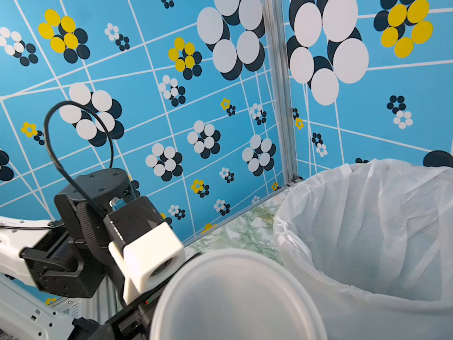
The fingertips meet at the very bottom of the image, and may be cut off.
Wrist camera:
the white bag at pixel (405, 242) L-R distance from jaws: Right: 0.31 m
camera-to-white bag distance: 0.37 m
